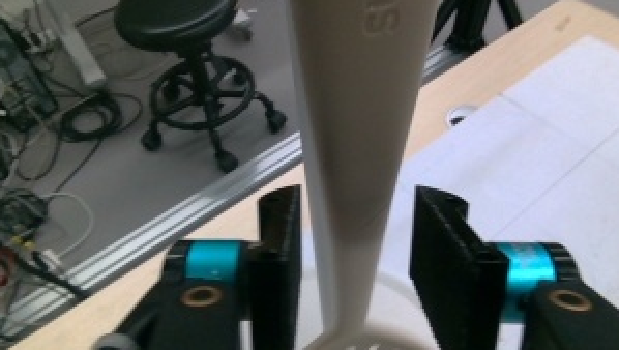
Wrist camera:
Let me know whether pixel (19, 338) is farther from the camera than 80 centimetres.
yep
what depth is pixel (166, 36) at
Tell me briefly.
Around 108.5 centimetres.
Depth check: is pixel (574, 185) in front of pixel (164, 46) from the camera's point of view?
yep
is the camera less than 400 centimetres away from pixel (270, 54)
yep
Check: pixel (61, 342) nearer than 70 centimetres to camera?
yep
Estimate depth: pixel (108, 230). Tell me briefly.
Looks like 127.3 centimetres.
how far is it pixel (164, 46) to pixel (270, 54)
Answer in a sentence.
That's roughly 66.8 centimetres.
